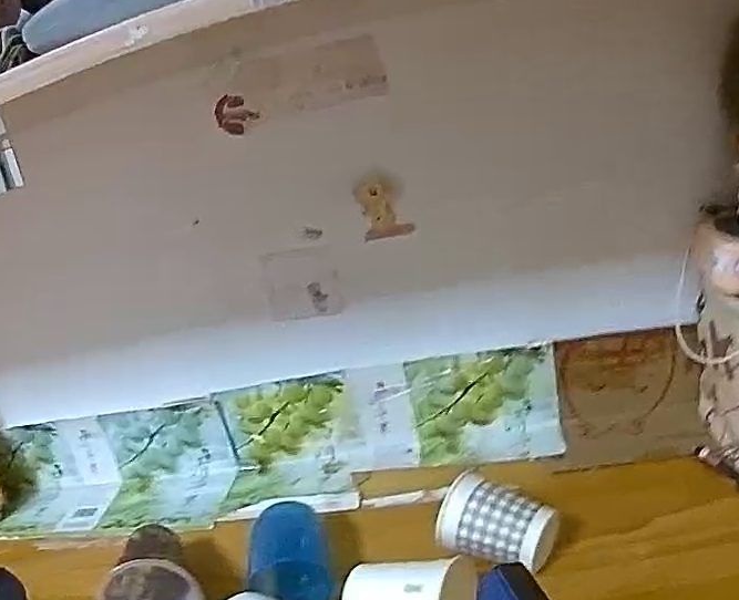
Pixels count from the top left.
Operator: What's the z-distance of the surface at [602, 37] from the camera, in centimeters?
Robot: 59.0 cm
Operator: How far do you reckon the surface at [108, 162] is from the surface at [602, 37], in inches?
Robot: 20.0 in
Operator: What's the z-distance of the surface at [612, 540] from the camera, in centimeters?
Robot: 54.2 cm
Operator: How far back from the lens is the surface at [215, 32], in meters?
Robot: 0.615 m
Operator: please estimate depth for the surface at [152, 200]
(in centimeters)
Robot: 67.8 cm
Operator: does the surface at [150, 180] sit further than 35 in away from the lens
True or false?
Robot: False
